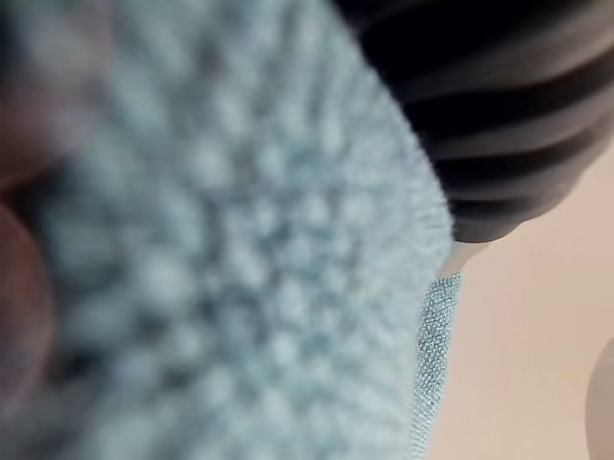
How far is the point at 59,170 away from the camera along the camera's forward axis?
0.120ft

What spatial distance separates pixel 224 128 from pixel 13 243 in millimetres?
30

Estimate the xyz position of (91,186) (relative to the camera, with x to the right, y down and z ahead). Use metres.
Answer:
(-0.029, -0.007, 0.038)

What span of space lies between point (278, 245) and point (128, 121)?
0.087 ft

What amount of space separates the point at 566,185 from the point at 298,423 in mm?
73

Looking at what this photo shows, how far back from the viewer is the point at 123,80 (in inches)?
1.47

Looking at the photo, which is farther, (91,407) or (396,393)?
(396,393)

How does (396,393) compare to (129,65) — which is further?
(396,393)

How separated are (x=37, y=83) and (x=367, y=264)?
5.3 centimetres

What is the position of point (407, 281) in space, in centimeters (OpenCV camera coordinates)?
(2.1, 1.0, 6.5)

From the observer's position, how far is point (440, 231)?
79mm

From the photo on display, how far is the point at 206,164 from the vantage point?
4.2 centimetres

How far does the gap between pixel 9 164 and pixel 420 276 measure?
0.075 metres

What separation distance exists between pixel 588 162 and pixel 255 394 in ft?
0.262

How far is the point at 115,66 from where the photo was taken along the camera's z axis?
0.037m

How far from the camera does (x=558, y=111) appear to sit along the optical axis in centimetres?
4.6

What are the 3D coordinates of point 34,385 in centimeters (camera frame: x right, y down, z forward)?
(-3.6, 1.9, 3.6)

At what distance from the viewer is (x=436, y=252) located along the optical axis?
77 mm

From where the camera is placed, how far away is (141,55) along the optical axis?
37mm

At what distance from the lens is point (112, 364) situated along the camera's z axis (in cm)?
3.9
